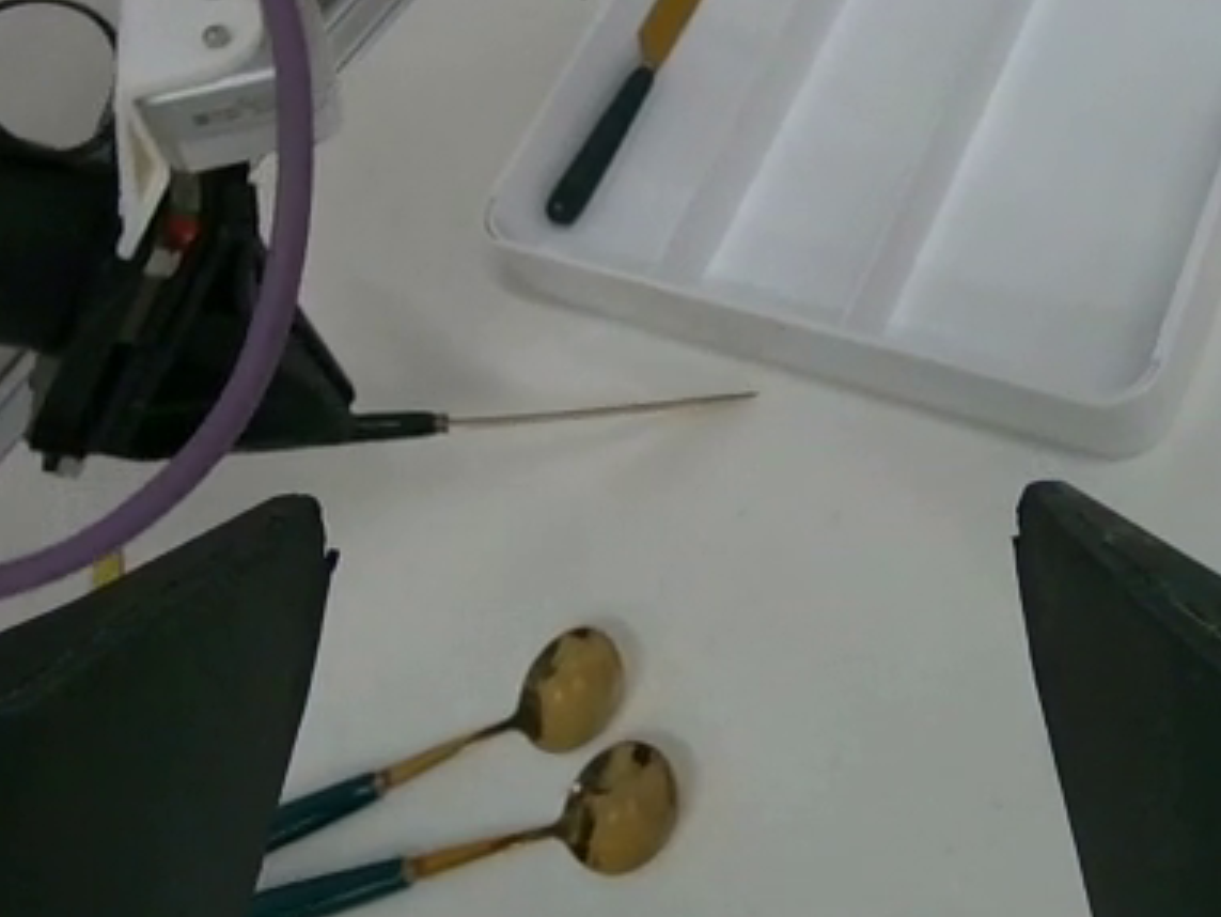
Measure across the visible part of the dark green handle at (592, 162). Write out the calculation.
Real size ≈ 8.4 cm
Edges: (553, 223), (655, 67)
Apparent size = √((655 − 553)² + (223 − 67)²) = 186 px
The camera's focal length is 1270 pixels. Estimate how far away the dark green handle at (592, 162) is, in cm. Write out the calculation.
Depth = focal length × real size / apparent size = 1270 × 8.4 / 186 = 57.4 cm
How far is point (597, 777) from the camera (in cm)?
40.8
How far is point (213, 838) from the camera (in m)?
0.115
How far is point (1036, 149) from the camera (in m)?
0.469
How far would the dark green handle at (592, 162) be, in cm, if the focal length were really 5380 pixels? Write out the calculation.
Depth = focal length × real size / apparent size = 5380 × 8.4 / 186 = 243.0 cm
